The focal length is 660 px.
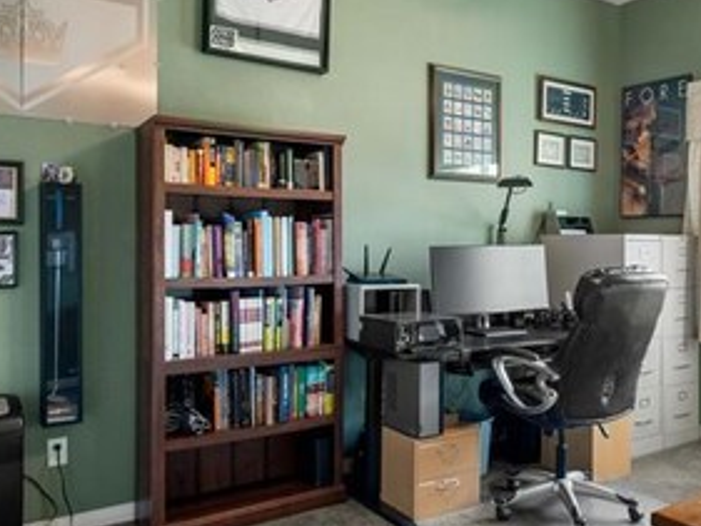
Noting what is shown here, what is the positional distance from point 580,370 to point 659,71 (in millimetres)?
2588

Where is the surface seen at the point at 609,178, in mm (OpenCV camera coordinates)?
(1844, -607, 4515)

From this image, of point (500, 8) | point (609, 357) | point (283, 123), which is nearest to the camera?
point (609, 357)

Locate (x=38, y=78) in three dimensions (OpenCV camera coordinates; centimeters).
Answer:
(-126, -77, 279)

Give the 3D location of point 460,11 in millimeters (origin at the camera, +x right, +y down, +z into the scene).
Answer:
(669, -1515, 3853)

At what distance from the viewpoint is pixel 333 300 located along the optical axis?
3.13 m

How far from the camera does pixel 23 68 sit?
2760 millimetres

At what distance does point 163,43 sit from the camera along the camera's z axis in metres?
3.03

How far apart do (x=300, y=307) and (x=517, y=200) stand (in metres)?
1.79

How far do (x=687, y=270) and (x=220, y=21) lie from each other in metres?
3.06

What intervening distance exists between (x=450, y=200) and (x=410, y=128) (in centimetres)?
49

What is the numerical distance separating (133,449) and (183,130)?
1.41 meters

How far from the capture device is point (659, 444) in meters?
3.85

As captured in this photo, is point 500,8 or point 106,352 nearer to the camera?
point 106,352

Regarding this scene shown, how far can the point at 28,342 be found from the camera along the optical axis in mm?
2803

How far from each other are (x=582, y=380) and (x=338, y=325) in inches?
44.0

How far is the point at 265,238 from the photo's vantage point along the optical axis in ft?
9.76

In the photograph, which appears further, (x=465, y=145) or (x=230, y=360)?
(x=465, y=145)

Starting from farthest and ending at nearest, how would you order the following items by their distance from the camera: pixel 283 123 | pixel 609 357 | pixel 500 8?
1. pixel 500 8
2. pixel 283 123
3. pixel 609 357

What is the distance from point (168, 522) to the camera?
2.79 m

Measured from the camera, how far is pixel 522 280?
3625 mm

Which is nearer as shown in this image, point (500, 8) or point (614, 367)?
point (614, 367)

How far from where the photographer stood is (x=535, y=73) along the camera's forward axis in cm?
417
